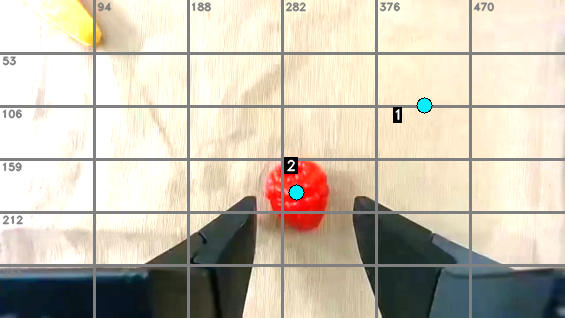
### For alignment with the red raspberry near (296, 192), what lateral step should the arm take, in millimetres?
6mm left

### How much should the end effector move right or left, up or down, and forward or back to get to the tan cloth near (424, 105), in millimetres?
50mm right, 36mm up, 27mm forward

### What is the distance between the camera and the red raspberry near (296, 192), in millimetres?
101mm

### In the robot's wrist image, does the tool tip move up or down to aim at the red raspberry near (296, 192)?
up

